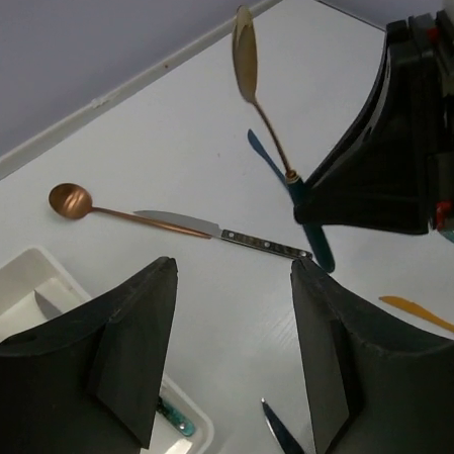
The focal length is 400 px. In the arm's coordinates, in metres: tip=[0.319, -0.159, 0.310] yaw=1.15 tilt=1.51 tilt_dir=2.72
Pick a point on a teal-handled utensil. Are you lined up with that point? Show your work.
Teal-handled utensil: at (243, 36)
Where the gripper would land if lowered vertically: (239, 407)
Offset right in the image ≈ 0.004 m
Offset up in the image ≈ 0.129 m
Image right, in the arm's axes = (cos(yaw), sin(yaw)) = (cos(1.15), sin(1.15)) = (0.408, 0.913)
Image up, in the arm's axes = (-sin(yaw), cos(yaw)) = (-0.913, 0.408)
Move = offset right · image right + offset up · image up = 0.004 · (0.408, 0.913) + 0.129 · (-0.913, 0.408) = (-0.116, 0.056) m
New position = tip + move = (0.319, -0.159) + (-0.116, 0.056) = (0.203, -0.103) m
Length of the move = √((-0.116)² + 0.056²) = 0.129 m
Lined up (within 0.02 m)? 0.129 ≥ 0.02, so no
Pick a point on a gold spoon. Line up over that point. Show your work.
Gold spoon: at (70, 200)
Where the gripper would land if lowered vertically: (239, 407)
Offset right in the image ≈ -0.215 m
Offset up in the image ≈ 0.233 m
Image right, in the arm's axes = (cos(yaw), sin(yaw)) = (cos(1.15), sin(1.15)) = (0.408, 0.913)
Image up, in the arm's axes = (-sin(yaw), cos(yaw)) = (-0.913, 0.408)
Move = offset right · image right + offset up · image up = -0.215 · (0.408, 0.913) + 0.233 · (-0.913, 0.408) = (-0.300, -0.101) m
New position = tip + move = (0.319, -0.159) + (-0.300, -0.101) = (0.019, -0.260) m
Length of the move = √((-0.300)² + (-0.101)²) = 0.317 m
Lined up before the move (within 0.02 m)? 0.317 ≥ 0.02, so no
